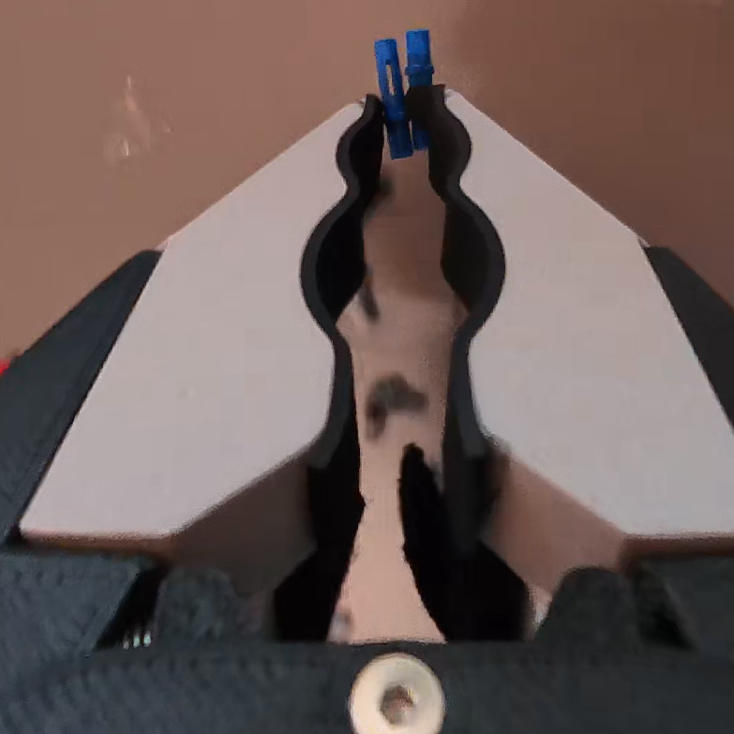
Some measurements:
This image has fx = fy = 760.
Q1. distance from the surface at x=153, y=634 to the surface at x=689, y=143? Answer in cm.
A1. 16.3 cm

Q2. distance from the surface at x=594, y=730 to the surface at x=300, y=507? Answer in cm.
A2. 3.1 cm

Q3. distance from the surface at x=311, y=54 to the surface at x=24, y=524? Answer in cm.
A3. 15.5 cm

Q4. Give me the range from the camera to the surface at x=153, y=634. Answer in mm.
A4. 65 mm

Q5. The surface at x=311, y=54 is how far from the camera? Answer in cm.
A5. 19.0 cm

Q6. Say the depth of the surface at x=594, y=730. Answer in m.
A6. 0.055 m

